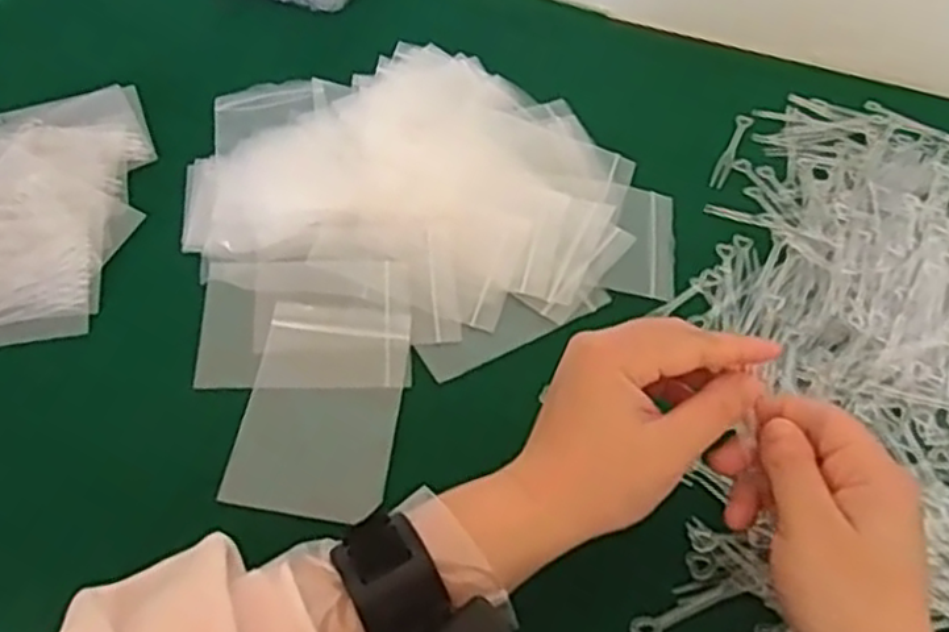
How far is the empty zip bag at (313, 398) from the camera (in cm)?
47.8
